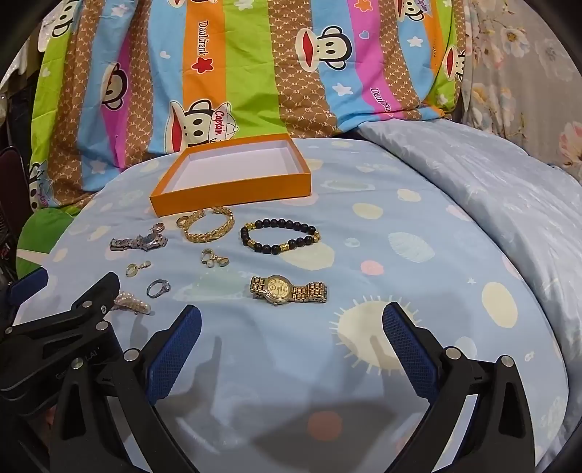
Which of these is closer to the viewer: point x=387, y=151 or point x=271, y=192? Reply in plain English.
Point x=271, y=192 is closer.
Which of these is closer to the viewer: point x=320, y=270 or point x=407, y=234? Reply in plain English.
Point x=320, y=270 is closer.
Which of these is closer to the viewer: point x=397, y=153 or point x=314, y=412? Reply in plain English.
Point x=314, y=412 is closer.
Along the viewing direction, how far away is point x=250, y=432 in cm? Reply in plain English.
It's 9.3 cm away.
